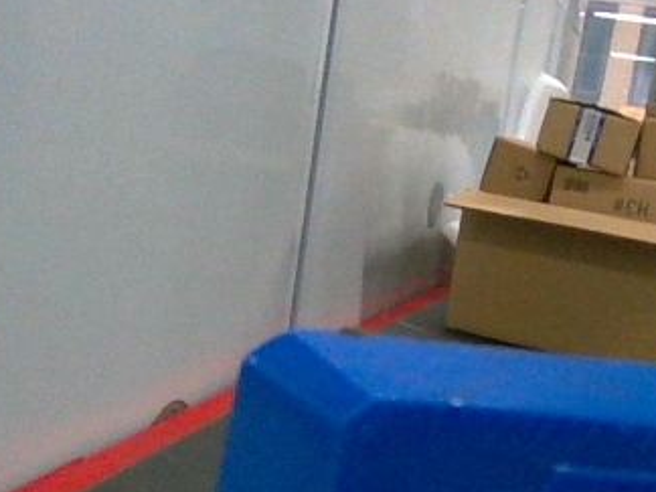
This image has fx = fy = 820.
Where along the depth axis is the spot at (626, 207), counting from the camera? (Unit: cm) approximately 132.5 cm
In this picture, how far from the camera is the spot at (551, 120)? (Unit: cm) approximately 135.1 cm
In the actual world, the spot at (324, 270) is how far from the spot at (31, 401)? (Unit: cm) approximately 61.1 cm
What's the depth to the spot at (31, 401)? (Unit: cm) approximately 73.0 cm
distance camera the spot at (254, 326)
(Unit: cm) approximately 109.5 cm
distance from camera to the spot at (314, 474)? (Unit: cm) approximately 6.4 cm
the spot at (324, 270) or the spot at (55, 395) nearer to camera the spot at (55, 395)
